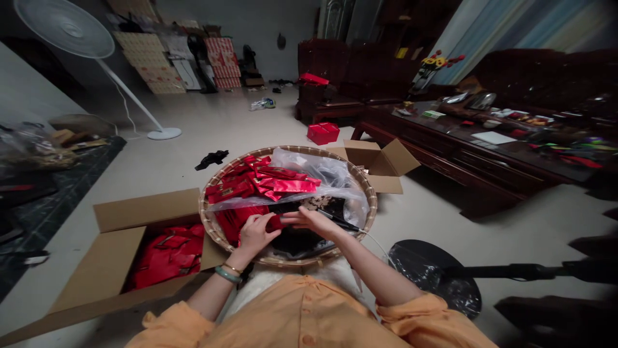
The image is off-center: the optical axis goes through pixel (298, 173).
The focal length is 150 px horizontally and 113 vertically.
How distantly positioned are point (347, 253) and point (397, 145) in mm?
1049

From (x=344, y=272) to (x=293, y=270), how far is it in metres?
0.163

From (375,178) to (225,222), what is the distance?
86.8 centimetres

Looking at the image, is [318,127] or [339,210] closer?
[339,210]

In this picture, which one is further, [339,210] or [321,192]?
[339,210]

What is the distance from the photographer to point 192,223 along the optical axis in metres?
0.741

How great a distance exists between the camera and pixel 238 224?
19.19 inches

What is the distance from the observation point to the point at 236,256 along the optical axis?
35.6 centimetres

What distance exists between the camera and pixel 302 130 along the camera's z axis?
2035mm

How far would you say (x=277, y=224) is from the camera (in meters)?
0.418

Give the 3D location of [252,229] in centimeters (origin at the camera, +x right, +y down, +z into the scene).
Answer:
(-12.0, 19.1, 38.9)

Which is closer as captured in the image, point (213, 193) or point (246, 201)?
point (246, 201)

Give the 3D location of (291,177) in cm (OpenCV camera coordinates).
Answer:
(-2.6, 1.7, 55.6)

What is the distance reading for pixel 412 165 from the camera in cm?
89.7

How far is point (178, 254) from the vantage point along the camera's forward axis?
0.637 m

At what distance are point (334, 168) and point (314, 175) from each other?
11.6 cm

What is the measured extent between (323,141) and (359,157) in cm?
48.6

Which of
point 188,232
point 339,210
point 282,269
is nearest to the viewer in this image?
point 282,269

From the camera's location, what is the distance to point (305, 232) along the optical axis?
1.606 feet

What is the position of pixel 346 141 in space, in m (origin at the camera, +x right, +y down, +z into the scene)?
(0.394, -0.353, 1.240)

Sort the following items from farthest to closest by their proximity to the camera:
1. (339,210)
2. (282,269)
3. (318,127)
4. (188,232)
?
(318,127) > (188,232) > (339,210) > (282,269)

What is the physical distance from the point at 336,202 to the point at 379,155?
834mm

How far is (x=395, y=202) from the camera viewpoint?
1185 mm
